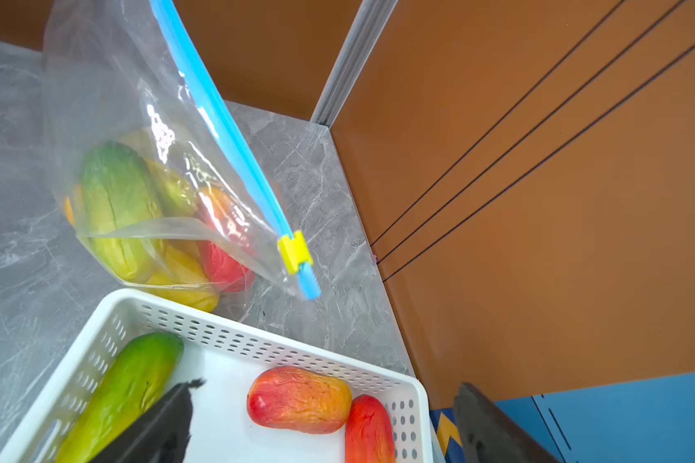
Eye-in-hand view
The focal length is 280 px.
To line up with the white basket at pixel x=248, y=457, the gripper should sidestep left.
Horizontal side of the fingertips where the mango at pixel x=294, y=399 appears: left
